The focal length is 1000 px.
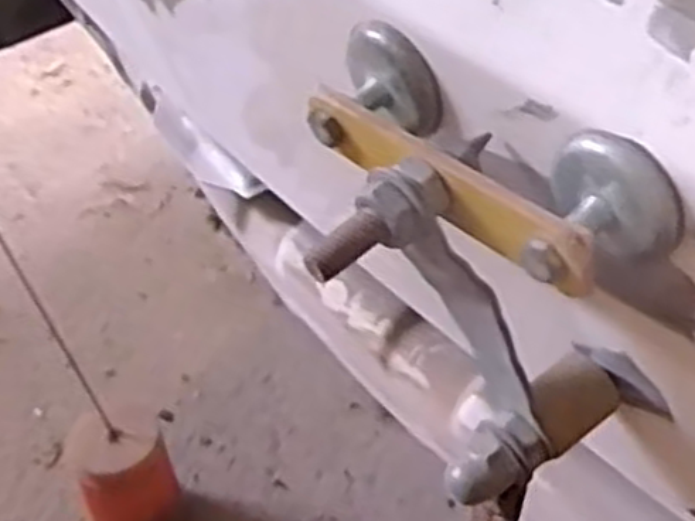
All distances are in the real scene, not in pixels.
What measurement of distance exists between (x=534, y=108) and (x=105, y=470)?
0.680m

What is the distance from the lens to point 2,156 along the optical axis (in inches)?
52.17

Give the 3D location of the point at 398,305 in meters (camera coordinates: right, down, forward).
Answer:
(0.021, 0.018, 0.406)

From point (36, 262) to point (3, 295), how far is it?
0.055 meters

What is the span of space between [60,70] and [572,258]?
139.9 cm

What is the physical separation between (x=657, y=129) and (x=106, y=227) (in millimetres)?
1071

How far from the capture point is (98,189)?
4.223 feet

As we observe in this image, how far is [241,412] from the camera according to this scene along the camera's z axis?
102.9 centimetres

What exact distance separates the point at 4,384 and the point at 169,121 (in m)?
0.683

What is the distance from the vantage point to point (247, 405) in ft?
3.403

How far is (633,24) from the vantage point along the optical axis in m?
0.225

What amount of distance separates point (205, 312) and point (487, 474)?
2.885 ft

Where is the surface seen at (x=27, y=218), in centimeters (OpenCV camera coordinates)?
(-42.0, -5.4, 129.9)

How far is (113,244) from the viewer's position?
1.205 metres

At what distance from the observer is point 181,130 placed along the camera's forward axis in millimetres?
480

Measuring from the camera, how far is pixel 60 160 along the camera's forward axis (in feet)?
4.375

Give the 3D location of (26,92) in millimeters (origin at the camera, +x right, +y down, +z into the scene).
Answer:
(-462, -240, 1430)

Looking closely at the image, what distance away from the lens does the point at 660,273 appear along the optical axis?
24.4 centimetres
